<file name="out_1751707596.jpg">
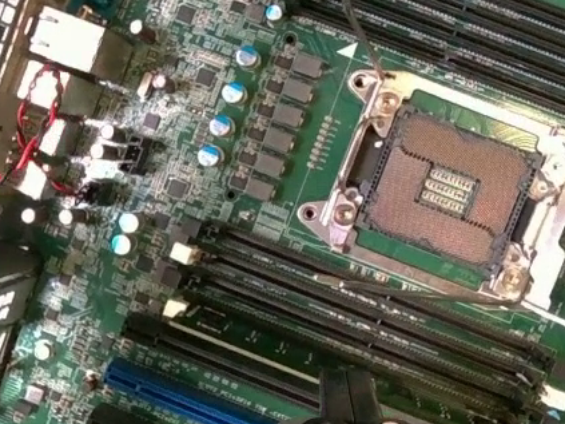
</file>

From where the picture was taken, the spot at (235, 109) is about 21.1 centimetres away.
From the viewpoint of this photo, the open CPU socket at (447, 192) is 20.5 centimetres away.
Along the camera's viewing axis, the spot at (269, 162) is 20.5 centimetres out.
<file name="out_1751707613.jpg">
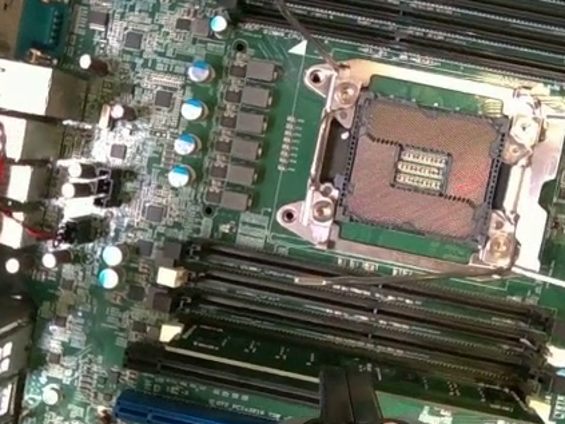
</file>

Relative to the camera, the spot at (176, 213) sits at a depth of 21.6 centimetres.
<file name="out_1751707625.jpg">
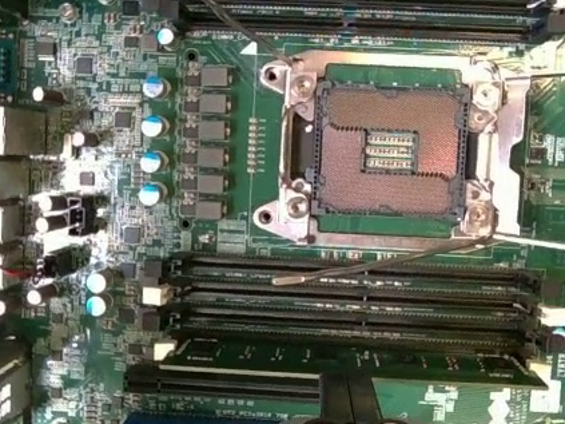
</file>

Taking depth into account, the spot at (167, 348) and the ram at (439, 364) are 10.1 centimetres apart.
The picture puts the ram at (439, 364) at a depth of 19.3 centimetres.
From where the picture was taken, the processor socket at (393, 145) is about 20.4 centimetres away.
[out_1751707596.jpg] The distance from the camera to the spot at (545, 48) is 19.5 centimetres.
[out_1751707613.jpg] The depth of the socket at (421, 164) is 20.6 centimetres.
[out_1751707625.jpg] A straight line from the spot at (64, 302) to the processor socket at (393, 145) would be 14.9 centimetres long.
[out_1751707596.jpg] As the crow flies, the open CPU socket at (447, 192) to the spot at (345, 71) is 6.3 centimetres.
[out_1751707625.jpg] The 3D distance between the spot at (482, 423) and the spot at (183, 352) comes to 12.3 centimetres.
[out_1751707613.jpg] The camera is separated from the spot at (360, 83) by 20.1 centimetres.
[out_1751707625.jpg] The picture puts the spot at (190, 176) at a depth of 21.2 centimetres.
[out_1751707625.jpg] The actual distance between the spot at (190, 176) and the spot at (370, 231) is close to 7.5 centimetres.
